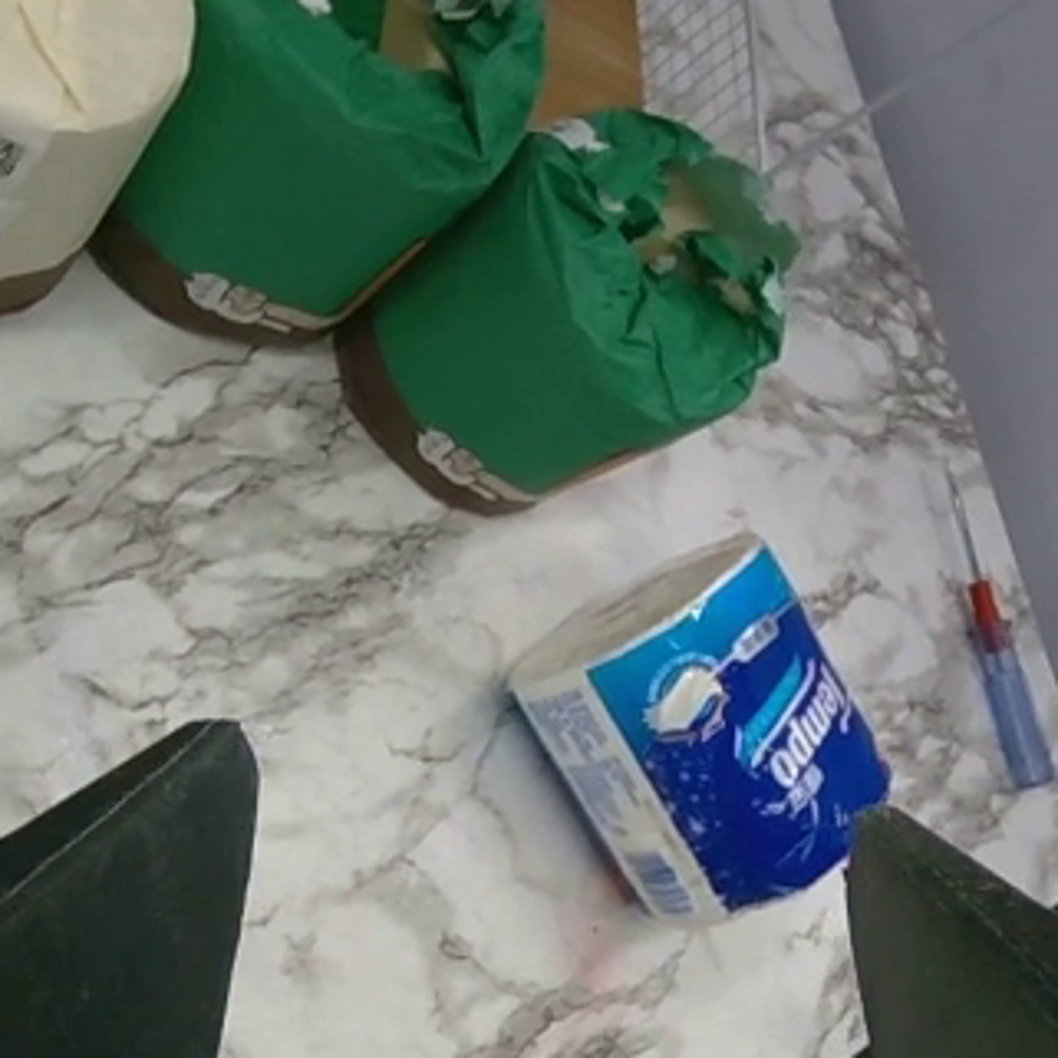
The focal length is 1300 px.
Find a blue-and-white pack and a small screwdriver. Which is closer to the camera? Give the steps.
Blue-and-white pack: at (710, 743), depth ≈ 44.0 cm
Small screwdriver: at (1003, 677), depth ≈ 73.2 cm
Comparison: 44.0 < 73.2
Closer: blue-and-white pack
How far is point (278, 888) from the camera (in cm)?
42.3
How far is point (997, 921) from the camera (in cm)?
10.3
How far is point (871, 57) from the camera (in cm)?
81.1
